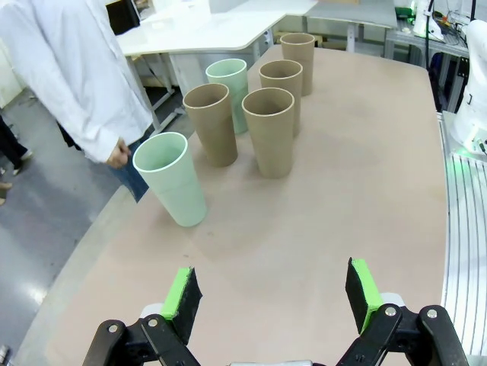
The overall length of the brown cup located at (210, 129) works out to 17.3 cm.
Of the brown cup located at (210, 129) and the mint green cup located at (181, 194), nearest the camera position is the mint green cup.
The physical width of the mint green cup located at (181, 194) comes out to 7.5 cm.
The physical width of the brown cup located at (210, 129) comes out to 7.2 cm.
